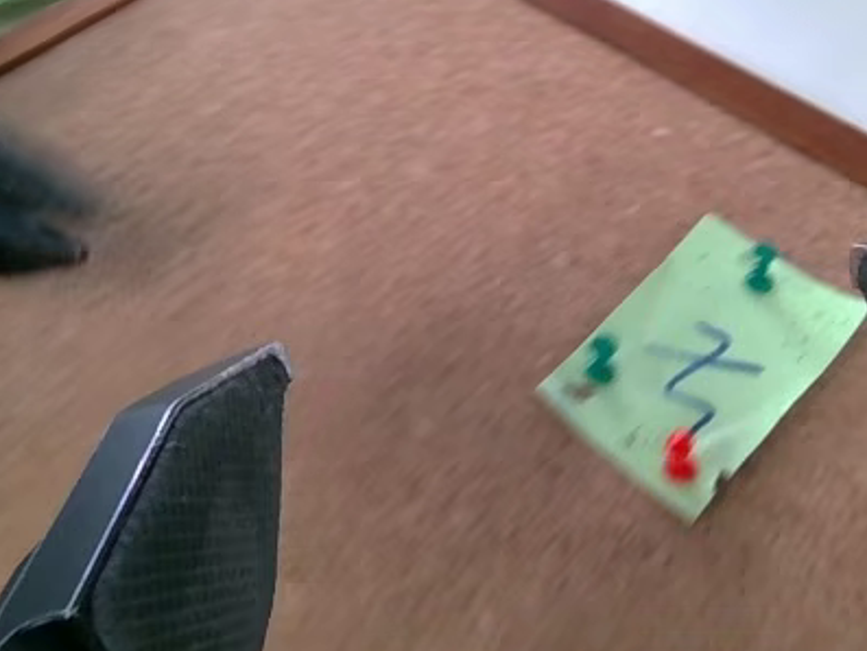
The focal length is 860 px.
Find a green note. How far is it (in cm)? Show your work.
Position in the image: (765, 346)
Opposite edges: (634, 291), (778, 418)
Apparent size = √((778 - 634)² + (418 - 291)²) = 192 px
Real size ≈ 5.1 cm
Distance from the camera = focal length · real size / apparent size = 860 · 5.1 / 192 = 22.8 cm
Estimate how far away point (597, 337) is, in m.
0.231
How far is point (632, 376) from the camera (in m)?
0.225
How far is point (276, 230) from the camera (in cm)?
25.4
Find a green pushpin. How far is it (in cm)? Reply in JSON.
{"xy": [758, 280], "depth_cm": 24.0}
